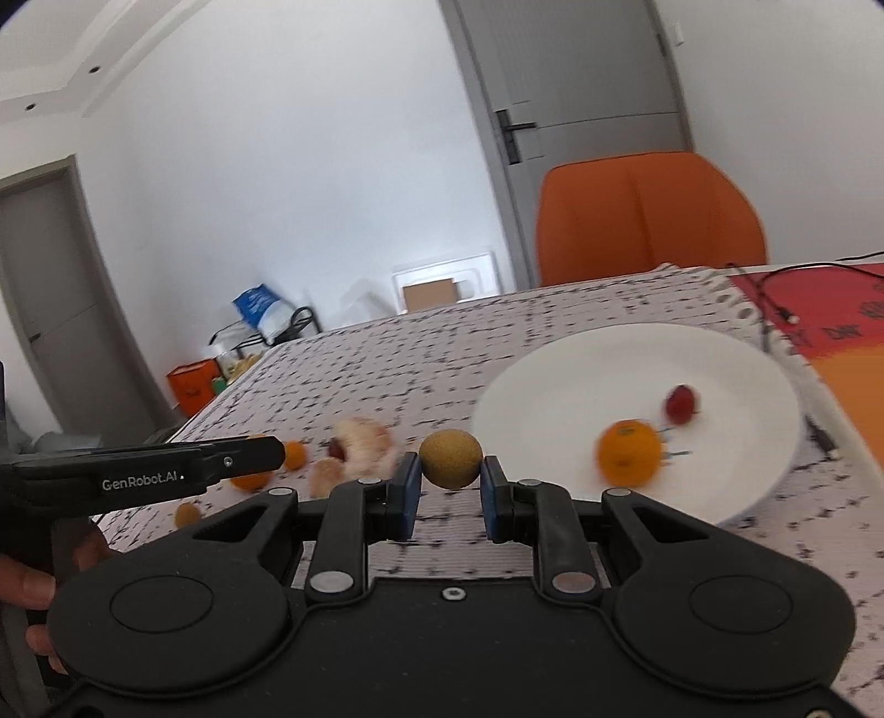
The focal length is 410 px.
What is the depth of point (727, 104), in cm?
93.5
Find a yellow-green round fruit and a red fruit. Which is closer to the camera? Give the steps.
Yellow-green round fruit: pixel (449, 452), depth ≈ 13.3 cm
Red fruit: pixel (683, 402), depth ≈ 23.4 cm
Comparison: 13.3 < 23.4
Answer: yellow-green round fruit
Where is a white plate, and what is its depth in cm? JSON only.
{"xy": [541, 417], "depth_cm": 28.1}
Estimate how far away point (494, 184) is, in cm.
160.0
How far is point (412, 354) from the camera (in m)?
0.464
